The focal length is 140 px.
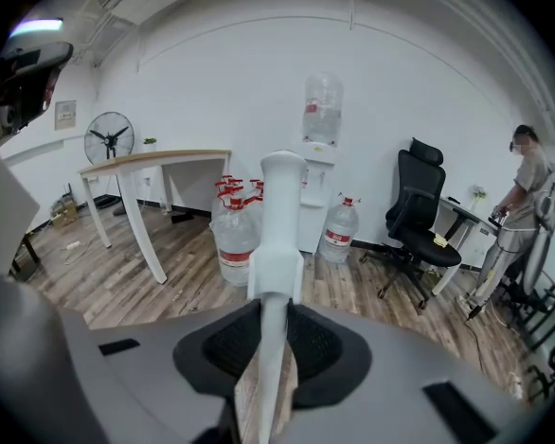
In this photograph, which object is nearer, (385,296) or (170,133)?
(385,296)

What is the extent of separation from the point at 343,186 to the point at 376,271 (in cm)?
77.4

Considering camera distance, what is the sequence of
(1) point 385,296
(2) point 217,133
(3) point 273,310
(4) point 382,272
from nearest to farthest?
(3) point 273,310 < (1) point 385,296 < (4) point 382,272 < (2) point 217,133

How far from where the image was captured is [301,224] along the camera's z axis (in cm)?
107.5

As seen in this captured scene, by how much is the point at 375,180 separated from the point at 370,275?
785 mm

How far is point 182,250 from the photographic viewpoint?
1018mm

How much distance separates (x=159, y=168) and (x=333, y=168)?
1835 mm

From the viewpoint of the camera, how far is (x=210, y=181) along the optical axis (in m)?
1.380

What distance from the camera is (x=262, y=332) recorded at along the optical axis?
96 mm

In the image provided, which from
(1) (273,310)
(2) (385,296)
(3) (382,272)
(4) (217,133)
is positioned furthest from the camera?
(4) (217,133)

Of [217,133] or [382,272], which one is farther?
[217,133]

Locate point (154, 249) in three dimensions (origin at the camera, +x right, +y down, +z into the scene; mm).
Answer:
(-1028, 217, 967)

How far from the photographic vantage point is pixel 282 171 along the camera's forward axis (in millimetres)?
107

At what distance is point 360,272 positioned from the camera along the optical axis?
1013mm

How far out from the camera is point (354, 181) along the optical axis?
1097 mm

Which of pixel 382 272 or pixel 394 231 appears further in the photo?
pixel 382 272

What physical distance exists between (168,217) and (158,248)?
25.93 inches

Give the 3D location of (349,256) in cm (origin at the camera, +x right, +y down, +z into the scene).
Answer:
(65.1, 30.5, 119.8)

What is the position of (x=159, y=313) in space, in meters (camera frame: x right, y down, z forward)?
(-0.620, 0.471, 0.533)

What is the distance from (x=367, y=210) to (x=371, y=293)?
71.1 centimetres

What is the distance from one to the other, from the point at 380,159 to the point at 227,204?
1.198 metres

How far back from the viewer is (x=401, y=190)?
892mm

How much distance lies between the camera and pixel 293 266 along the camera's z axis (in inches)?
4.01
